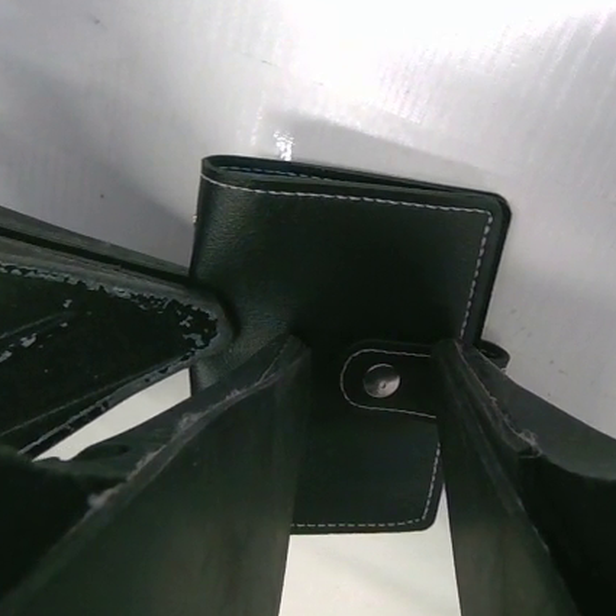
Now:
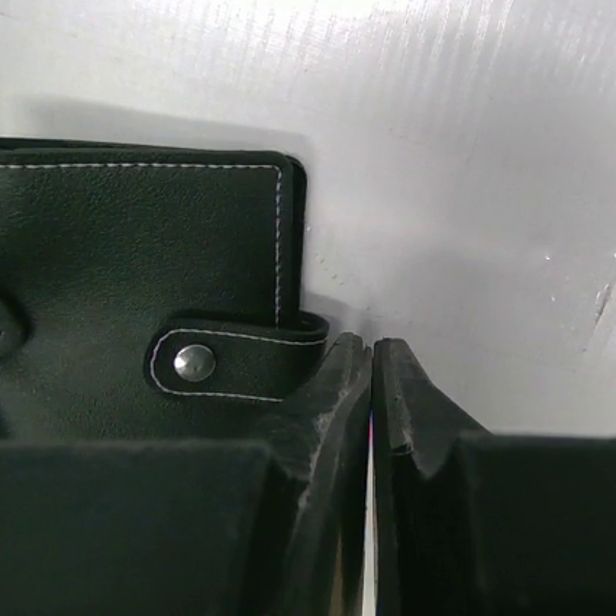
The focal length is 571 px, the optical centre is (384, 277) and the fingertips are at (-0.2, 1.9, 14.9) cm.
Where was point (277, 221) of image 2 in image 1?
[478, 261]
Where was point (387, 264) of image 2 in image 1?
[577, 323]
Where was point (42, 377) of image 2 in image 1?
[242, 376]
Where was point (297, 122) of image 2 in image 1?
[512, 177]
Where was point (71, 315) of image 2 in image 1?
[275, 324]
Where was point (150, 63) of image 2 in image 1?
[382, 113]
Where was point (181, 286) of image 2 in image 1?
[378, 309]
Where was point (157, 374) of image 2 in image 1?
[345, 387]
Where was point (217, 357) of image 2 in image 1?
[401, 377]
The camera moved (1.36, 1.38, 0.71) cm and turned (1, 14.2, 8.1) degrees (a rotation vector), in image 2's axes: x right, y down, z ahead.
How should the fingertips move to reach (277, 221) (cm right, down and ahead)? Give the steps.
Same point in image 1: (478, 261)
Lens distortion: small
Corrected for the turn = (478, 261) rotated by (-1, -14.2, -8.1) degrees = (334, 268)
Shift in x = 334 − 277 = 57 px
Pixels from centre = 334 − 384 = -50 px
Depth = (focal length × move right − pixels from centre × move ahead) / shift = (571 × 1.36 − (-50) × 0.71) / 57 = (776.56 − (-35.5)) / 57 = 812.06 / 57 = 14.2 cm
Right of the camera = (x − centre x) × depth / focal length = (277 − 384) × 14.2 / 571 = -2.7 cm
Down from the camera = (y − centre y) × depth / focal length = (221 − 277) × 14.2 / 571 = -1.4 cm
Offset = (right, down, depth) − fingertips = (-2.7, -1.4, 14.2) − (-0.2, 1.9, 14.9) = (-2.5, -3.3, -0.7) cm
If I closed now, would that point be between the fingertips? no
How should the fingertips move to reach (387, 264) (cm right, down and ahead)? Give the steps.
Same point in image 1: (577, 323)
Lens distortion: small
Corrected for the turn = (577, 323) rotated by (-1, -14.2, -8.1) degrees = (434, 314)
Shift in y = 314 − 264 = 50 px
Pixels from centre = 314 − 277 = 37 px
Depth = (focal length × move down − pixels from centre × move ahead) / shift = (571 × 1.38 − 37 × 0.71) / 50 = (787.98 − 26.27) / 50 = 761.71 / 50 = 15.2 cm
Right of the camera = (x − centre x) × depth / focal length = (387 − 384) × 15.2 / 571 = 0.1 cm
Down from the camera = (y − centre y) × depth / focal length = (264 − 277) × 15.2 / 571 = -0.3 cm
Offset = (right, down, depth) − fingertips = (0.1, -0.3, 15.2) − (-0.2, 1.9, 14.9) = (0.3, -2.2, 0.3) cm
If I closed now, would that point be between the fingertips? no
